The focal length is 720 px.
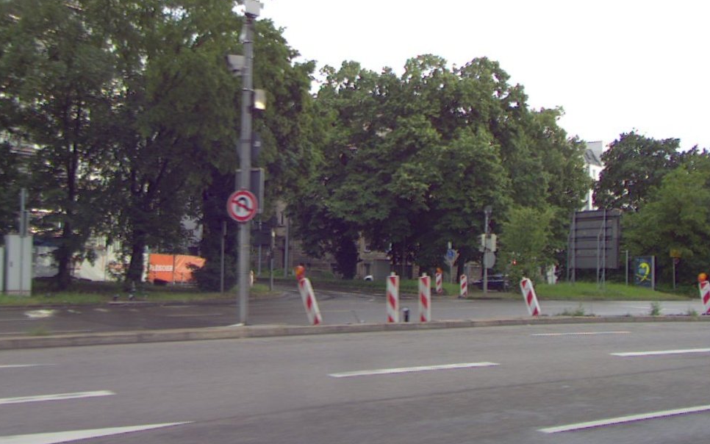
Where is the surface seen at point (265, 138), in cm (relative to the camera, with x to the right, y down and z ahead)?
(-371, -327, 2960)

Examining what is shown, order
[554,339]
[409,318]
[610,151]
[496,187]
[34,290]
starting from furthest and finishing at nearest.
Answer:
1. [610,151]
2. [496,187]
3. [34,290]
4. [409,318]
5. [554,339]

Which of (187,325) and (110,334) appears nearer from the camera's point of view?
(110,334)

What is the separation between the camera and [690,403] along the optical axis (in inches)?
322

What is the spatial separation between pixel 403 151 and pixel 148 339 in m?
43.8

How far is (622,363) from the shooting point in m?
11.0

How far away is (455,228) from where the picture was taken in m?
51.2

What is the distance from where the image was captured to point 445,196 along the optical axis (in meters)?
50.4

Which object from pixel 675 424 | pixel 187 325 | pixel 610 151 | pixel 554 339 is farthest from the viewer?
pixel 610 151

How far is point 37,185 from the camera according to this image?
26.9 metres

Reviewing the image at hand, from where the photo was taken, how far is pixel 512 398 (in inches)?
310

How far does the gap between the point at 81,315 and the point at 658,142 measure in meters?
77.1

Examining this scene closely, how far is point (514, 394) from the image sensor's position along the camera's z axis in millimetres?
8186

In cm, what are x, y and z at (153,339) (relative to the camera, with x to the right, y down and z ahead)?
(-320, 179, 1105)

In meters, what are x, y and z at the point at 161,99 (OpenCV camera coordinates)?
(-7.28, -4.45, 26.62)

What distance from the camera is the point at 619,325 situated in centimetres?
1739

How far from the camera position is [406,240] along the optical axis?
6237cm

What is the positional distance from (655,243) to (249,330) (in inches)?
2344

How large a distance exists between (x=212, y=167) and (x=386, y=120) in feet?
87.5

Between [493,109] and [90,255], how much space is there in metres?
33.7

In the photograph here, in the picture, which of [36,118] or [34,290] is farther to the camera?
[36,118]

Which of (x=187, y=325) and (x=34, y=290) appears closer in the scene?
(x=187, y=325)

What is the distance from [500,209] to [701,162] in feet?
115
